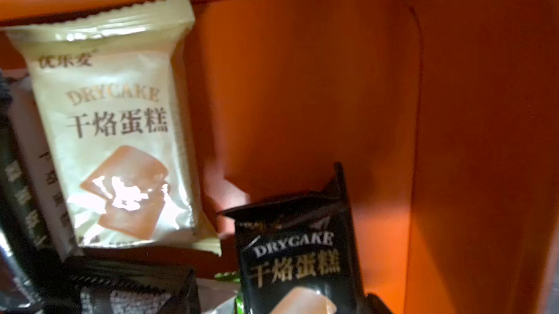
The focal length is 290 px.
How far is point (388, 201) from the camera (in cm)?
11.7
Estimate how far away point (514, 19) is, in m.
0.056
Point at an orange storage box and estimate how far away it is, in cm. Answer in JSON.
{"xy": [485, 121], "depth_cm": 6.9}
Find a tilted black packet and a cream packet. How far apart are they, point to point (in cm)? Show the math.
Tilted black packet: pixel (299, 285), depth ≈ 9.7 cm
Cream packet: pixel (120, 121), depth ≈ 8.8 cm
Gap in the image plane ≈ 7.5 cm
Depth gap = 9.7 − 8.8 = 0.9 cm
Straight-line distance = √(gap in the image plane² + depth gap²) = √(7.5² + 0.9²) = 7.6 cm
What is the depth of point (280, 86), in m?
0.101
